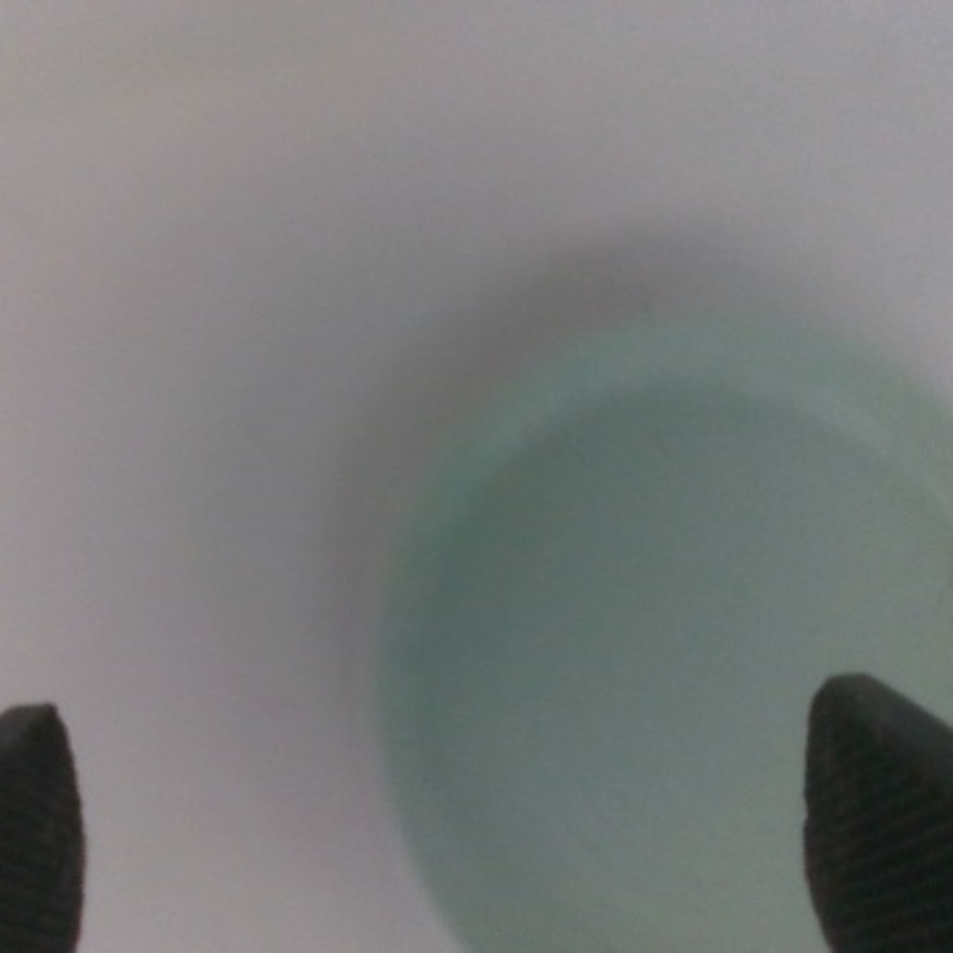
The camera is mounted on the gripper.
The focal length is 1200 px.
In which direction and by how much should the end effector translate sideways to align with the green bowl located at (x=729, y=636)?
Right 8.2 cm.
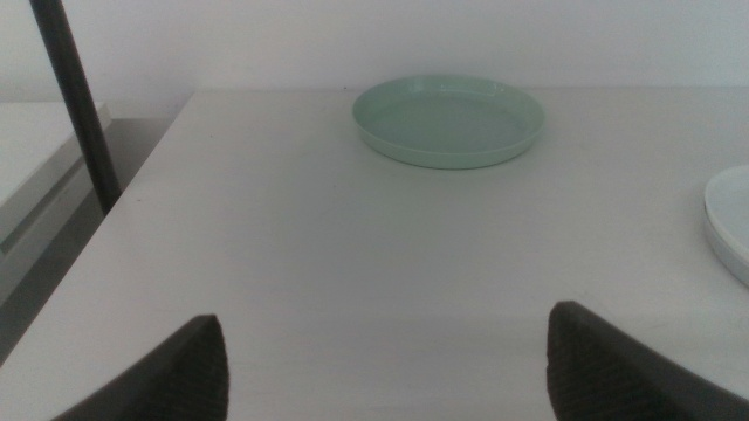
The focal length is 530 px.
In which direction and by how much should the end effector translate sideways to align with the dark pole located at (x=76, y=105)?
Left 22.3 cm.
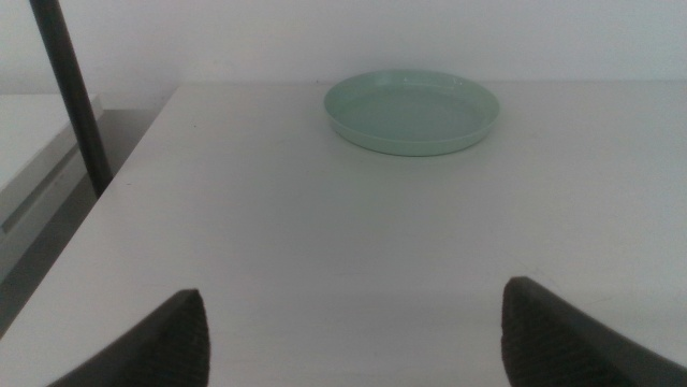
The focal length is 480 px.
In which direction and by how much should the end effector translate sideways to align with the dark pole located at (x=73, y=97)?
Left 22.1 cm.
